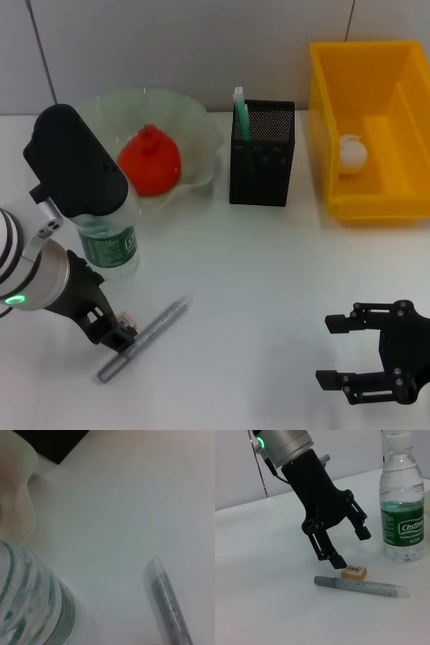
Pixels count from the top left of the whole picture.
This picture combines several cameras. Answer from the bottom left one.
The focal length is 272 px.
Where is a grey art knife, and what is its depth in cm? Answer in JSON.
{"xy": [170, 605], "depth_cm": 22.8}
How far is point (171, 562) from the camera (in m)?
0.242
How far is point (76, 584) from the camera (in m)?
0.247
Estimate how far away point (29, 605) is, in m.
0.123
